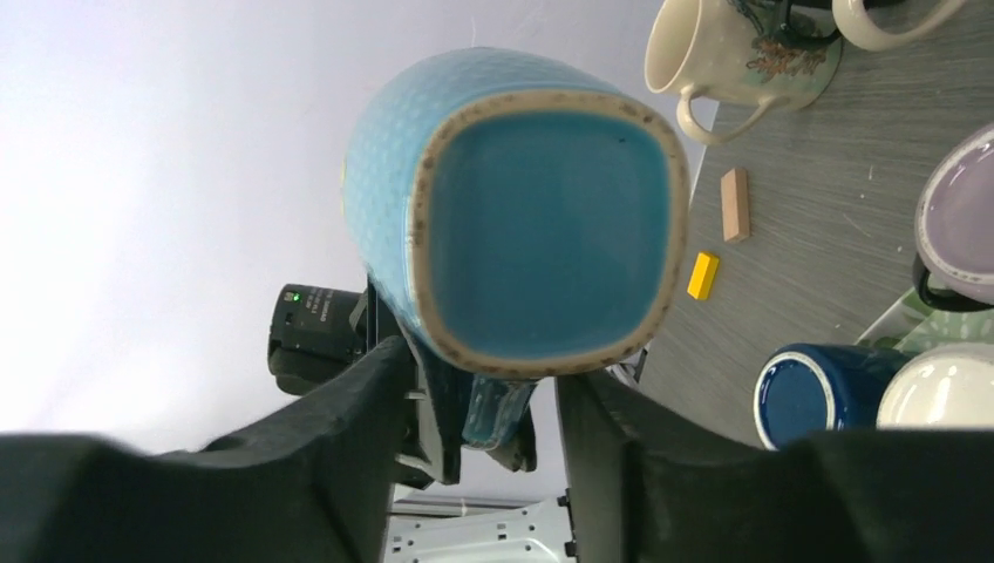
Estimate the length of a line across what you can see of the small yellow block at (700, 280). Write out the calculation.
Real size ≈ 5.3 cm
Edge pixels: (695, 299), (709, 254)
Size in pixels = sqrt((709 - 695)^2 + (299 - 254)^2) = 47 px
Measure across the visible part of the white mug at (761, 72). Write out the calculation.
Real size ≈ 15.5 cm
Edge pixels: (645, 72), (833, 72)
Size in pixels = 833 - 645 = 188 px
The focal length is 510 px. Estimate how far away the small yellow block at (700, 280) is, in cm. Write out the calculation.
Distance from the camera = focal length * real size / size in pixels = 510 * 5.3 / 47 = 57.5 cm
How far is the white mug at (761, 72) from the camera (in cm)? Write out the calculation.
Distance from the camera = focal length * real size / size in pixels = 510 * 15.5 / 188 = 42.0 cm
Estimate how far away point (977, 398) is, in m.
0.202
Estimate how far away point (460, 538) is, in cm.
49.6
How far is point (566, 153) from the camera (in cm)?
8.1
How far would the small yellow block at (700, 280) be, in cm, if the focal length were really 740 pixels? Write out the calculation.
Distance from the camera = focal length * real size / size in pixels = 740 * 5.3 / 47 = 83.4 cm
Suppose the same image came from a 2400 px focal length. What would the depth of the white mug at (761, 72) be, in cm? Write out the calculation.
Distance from the camera = focal length * real size / size in pixels = 2400 * 15.5 / 188 = 197.9 cm
